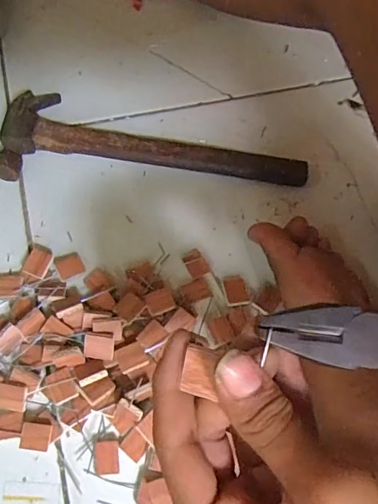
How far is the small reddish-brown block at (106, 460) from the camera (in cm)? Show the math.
Edge pixels: (106, 439), (106, 475)
Physical size ≈ 2.8 cm
Apparent size = 475 − 439 = 36 px
Focal length ≈ 460 px
Distance = focal length × physical size / apparent size = 460 × 2.8 / 36 = 35.8 cm
